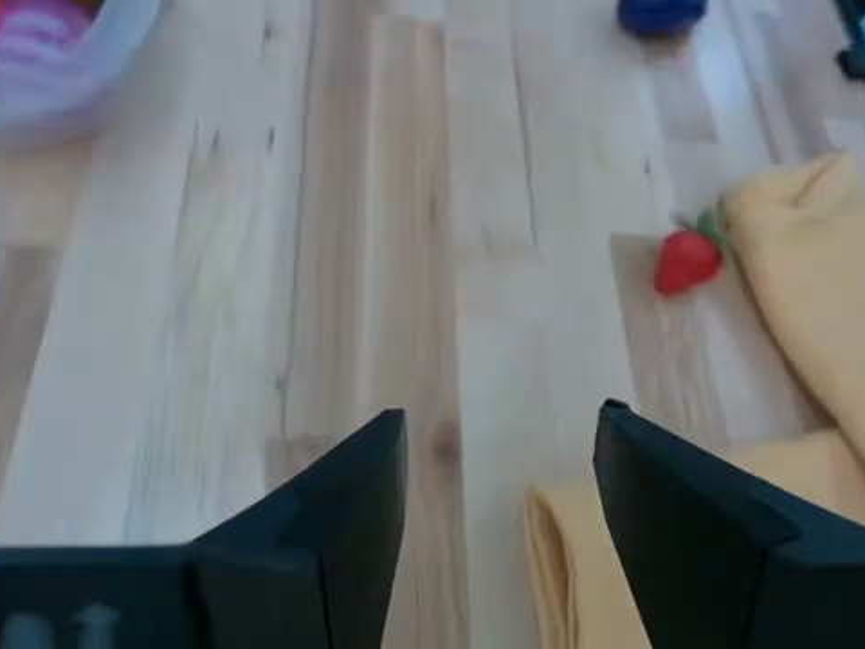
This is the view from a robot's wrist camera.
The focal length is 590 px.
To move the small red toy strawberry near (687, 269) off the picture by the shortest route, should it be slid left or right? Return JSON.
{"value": "right"}

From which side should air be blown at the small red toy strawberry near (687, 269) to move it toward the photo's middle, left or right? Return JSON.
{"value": "right"}

